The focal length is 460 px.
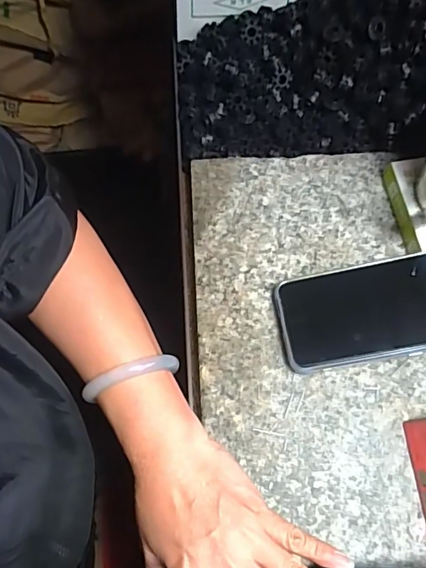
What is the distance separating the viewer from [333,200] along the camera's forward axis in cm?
41.4

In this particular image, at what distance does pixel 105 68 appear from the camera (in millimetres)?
1121

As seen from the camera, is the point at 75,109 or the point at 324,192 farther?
the point at 75,109

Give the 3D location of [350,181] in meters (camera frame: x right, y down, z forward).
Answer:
(0.117, -0.082, 0.423)

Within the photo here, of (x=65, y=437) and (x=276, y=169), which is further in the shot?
(x=276, y=169)

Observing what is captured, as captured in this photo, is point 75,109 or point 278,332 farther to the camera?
point 75,109

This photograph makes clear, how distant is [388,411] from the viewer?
0.33m

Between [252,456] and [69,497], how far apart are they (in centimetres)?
15.4

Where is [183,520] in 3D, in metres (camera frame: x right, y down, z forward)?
(-0.019, 0.146, 0.262)

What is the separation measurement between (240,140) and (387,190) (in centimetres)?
13.9

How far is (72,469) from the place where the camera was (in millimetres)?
347

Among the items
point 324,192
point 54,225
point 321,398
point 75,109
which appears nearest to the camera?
point 54,225

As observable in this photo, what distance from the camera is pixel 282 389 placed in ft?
1.11

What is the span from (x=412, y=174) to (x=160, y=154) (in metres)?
0.91

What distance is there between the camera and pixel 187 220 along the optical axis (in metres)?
0.42

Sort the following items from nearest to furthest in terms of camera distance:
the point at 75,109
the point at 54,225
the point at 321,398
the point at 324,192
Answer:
the point at 54,225 → the point at 321,398 → the point at 324,192 → the point at 75,109

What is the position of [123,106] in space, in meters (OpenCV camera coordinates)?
(-0.240, -0.446, 1.273)

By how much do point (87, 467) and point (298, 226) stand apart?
0.27 meters

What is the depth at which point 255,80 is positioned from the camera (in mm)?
461

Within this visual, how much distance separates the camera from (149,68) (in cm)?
109.9

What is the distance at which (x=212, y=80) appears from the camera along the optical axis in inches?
17.85

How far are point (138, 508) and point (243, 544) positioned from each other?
7.1 centimetres

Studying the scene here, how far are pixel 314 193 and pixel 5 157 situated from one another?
248 mm
